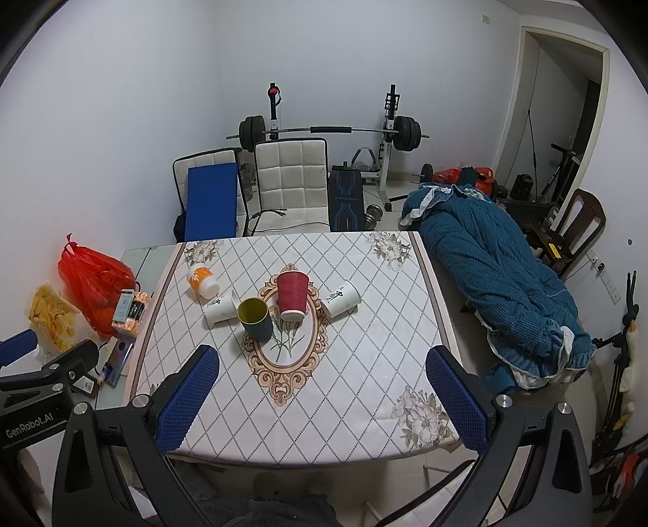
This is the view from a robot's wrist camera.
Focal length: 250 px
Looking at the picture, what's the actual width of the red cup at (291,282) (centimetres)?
7.4 centimetres
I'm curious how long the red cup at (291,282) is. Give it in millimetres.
131 millimetres
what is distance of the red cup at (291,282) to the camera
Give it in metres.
0.636 metres
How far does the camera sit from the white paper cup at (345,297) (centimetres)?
62.6 centimetres
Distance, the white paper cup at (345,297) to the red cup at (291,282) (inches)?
5.6 inches
